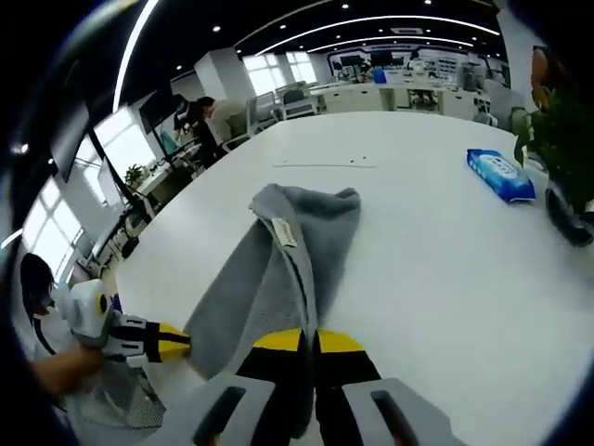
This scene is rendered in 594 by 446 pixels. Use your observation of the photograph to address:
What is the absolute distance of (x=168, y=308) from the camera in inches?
10.55

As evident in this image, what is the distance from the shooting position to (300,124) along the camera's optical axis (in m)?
0.84

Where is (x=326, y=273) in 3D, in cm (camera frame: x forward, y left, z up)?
(22.9, -2.5, -4.3)

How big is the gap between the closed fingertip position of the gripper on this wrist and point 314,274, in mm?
102

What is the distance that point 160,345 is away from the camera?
0.560 feet

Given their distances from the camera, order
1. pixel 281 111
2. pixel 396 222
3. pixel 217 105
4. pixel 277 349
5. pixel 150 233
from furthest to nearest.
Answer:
pixel 281 111
pixel 217 105
pixel 150 233
pixel 396 222
pixel 277 349

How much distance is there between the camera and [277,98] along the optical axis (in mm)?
2201

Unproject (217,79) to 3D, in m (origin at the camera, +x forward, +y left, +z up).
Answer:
(2.550, 1.668, 3.007)

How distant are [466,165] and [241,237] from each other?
1.639ft

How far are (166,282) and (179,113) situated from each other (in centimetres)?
246.2

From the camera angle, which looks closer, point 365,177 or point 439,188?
point 439,188

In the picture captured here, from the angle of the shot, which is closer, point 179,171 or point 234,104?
point 234,104

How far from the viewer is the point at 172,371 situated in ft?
0.59

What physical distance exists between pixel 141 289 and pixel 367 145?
2.231ft

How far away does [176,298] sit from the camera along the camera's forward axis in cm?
27.8

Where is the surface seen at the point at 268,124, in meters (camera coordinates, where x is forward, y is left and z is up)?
(2.344, 0.501, 1.554)

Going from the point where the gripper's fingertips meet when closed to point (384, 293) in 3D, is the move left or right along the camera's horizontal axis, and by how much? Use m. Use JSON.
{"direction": "right", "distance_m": 0.076}

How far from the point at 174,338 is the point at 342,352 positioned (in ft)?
0.80

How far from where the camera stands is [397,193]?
0.998 ft

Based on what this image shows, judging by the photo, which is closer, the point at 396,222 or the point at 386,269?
the point at 386,269

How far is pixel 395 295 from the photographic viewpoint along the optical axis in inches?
7.46

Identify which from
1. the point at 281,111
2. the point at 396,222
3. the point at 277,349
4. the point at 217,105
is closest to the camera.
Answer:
the point at 277,349

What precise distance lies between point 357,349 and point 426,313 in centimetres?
13.0

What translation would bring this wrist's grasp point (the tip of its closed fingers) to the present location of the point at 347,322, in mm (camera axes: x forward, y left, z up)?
(58, -32, -33)

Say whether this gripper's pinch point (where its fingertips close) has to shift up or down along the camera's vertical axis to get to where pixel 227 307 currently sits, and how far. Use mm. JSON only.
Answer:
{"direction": "down", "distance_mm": 38}

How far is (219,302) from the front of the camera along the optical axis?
0.805ft

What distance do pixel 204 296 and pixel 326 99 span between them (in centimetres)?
267.2
